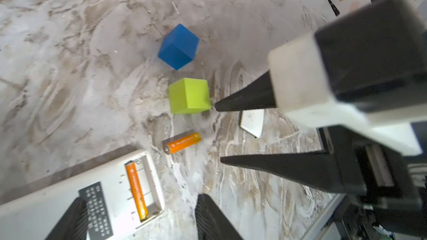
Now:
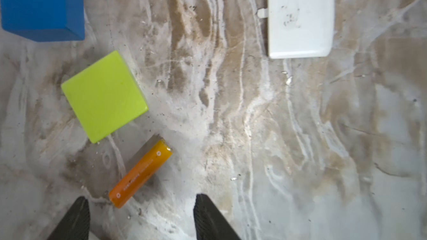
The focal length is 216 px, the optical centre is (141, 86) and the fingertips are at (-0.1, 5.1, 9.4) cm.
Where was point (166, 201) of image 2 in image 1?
[185, 167]
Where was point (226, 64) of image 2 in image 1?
[225, 119]
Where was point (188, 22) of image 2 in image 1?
[216, 93]
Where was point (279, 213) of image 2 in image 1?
[230, 203]
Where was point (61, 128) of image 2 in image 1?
[152, 100]
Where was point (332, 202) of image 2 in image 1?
[250, 208]
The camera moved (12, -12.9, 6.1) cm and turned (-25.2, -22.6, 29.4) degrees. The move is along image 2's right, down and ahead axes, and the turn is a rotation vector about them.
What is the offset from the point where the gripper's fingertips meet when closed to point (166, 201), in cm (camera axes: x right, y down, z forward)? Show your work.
In image 1: (185, 167)
Lens distortion: small
Without the rotation = (185, 167) rotated by (25.2, 22.6, -29.4) degrees = (297, 16)
Disparity in y = 16 - 201 = -185 px
Pixels from centre = 16 - 86 = -70 px
Depth = (focal length * move down - pixels from centre * move ahead) / disparity = (216 * (-12.9) - (-70) * 6.1) / (-185) = (-2786.4 - (-427)) / (-185) = -2359.4 / (-185) = 12.8 cm
Right of the camera ~ 1.5 cm
Down from the camera ~ 6.3 cm
Offset = (right, down, depth) - fingertips = (1.5, 6.3, 12.8) - (-0.1, 5.1, 9.4) = (1.6, 1.2, 3.4) cm
If I closed now, would that point be between the fingertips? no
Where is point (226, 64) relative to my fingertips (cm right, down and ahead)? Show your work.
In image 1: (225, 119)
Lens distortion: small
Without the rotation = (225, 119) rotated by (25.2, 22.6, -29.4) degrees = (339, -75)
Disparity in y = -75 - 64 = -139 px
Pixels from centre = -75 - 86 = -161 px
Depth = (focal length * move down - pixels from centre * move ahead) / disparity = (216 * (-12.9) - (-161) * 6.1) / (-139) = (-2786.4 - (-982.1)) / (-139) = -1804.3 / (-139) = 13.0 cm
Right of the camera = (x - centre x) * depth / focal length = (226 - 141) * 13.0 / 216 = 5.1 cm
Down from the camera = (y - centre y) * depth / focal length = (64 - 86) * 13.0 / 216 = -1.3 cm
Offset = (right, down, depth) - fingertips = (5.1, -1.3, 13.0) - (-0.1, 5.1, 9.4) = (5.2, -6.4, 3.6) cm
If I closed now, would that point be between the fingertips? no
